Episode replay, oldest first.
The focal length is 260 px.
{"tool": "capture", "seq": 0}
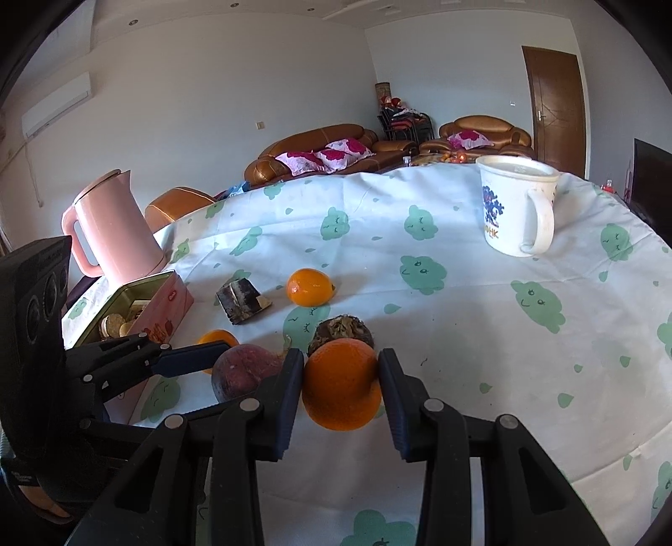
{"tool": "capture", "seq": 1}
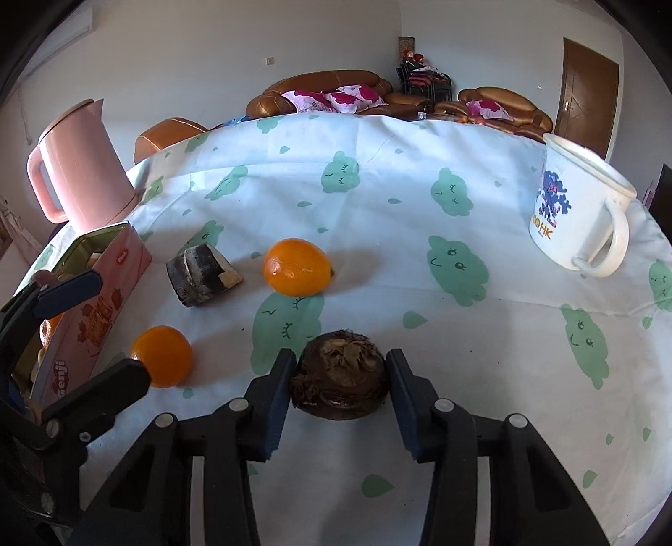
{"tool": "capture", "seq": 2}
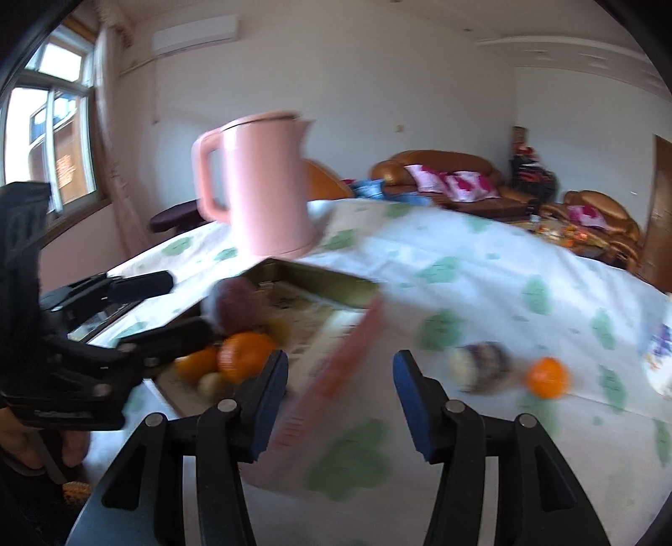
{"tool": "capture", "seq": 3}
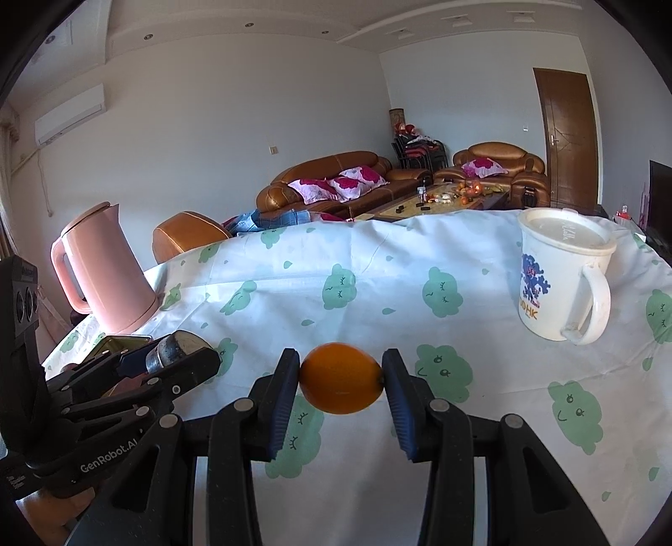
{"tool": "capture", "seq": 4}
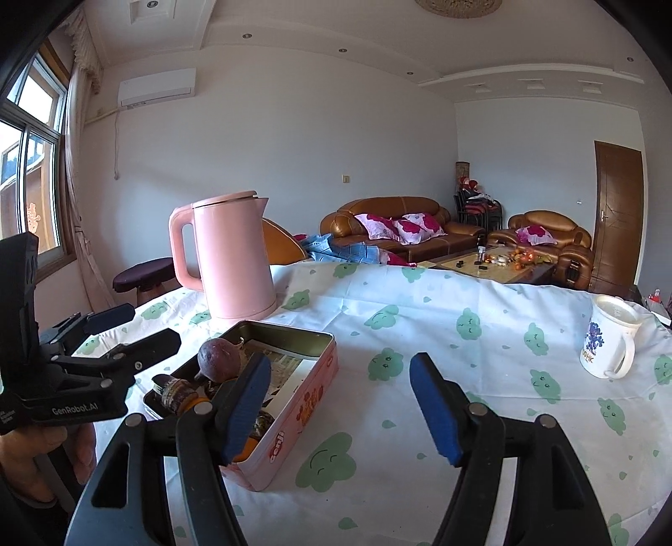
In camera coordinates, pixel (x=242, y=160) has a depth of 2201 millimetres.
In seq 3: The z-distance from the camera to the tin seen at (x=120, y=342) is 257 millimetres.
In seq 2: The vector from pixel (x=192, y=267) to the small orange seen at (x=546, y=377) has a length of 502 millimetres.
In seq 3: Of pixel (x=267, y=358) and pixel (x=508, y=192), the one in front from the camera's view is pixel (x=267, y=358).
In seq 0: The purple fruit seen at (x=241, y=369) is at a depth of 135 millimetres.
